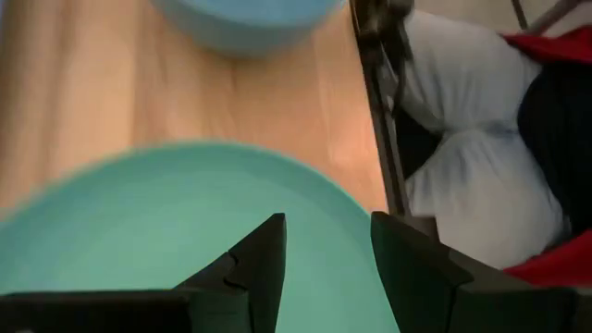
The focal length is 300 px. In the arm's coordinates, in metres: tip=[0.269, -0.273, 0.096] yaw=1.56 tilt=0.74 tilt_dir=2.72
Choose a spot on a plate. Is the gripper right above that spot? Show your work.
Plate: at (124, 228)
Going straight down, the gripper lands at: (264, 241)
Offset right in the image ≈ -0.084 m
Offset up in the image ≈ 0.005 m
Image right, in the arm's axes = (cos(yaw), sin(yaw)) = (cos(1.56), sin(1.56)) = (0.011, 1.000)
Image up, in the arm's axes = (-sin(yaw), cos(yaw)) = (-1.000, 0.011)
Move = offset right × image right + offset up × image up = -0.084 × (0.011, 1.000) + 0.005 × (-1.000, 0.011) = (-0.006, -0.084) m
Target = tip + move = (0.269, -0.273) + (-0.006, -0.084) = (0.263, -0.357) m
Distance to move = √((-0.006)² + (-0.084)²) = 0.084 m
Lined up (within 0.02 m)? 0.084 ≥ 0.02, so no
